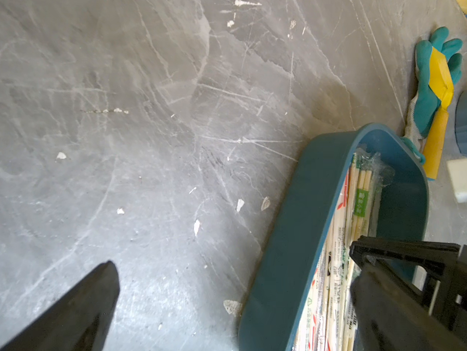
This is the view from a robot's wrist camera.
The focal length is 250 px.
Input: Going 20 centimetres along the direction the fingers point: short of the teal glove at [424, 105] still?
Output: Yes
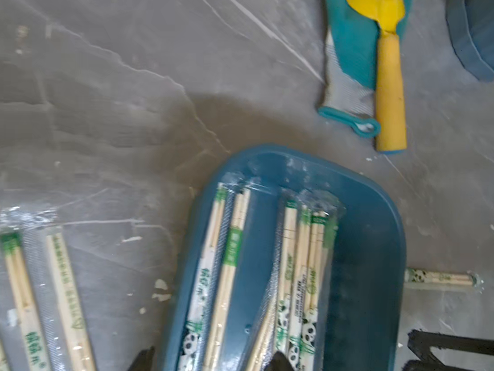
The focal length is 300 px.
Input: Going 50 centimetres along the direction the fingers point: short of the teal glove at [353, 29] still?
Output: No
